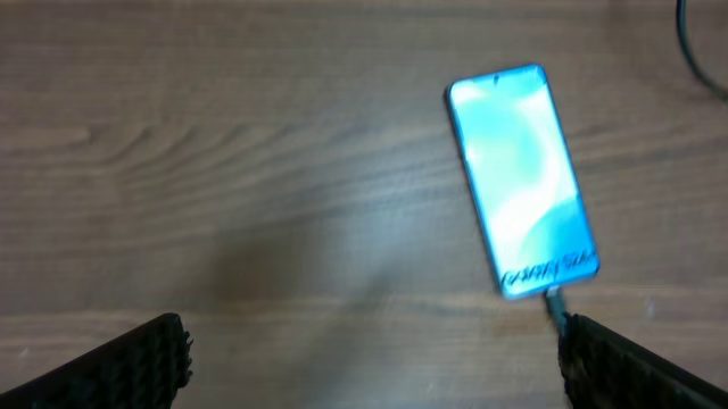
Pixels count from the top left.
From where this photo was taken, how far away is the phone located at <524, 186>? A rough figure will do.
About 0.26 m.

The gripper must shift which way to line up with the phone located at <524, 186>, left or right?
Should be right.

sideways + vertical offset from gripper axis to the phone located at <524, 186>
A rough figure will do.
Shift 0.11 m to the right and 0.03 m down.

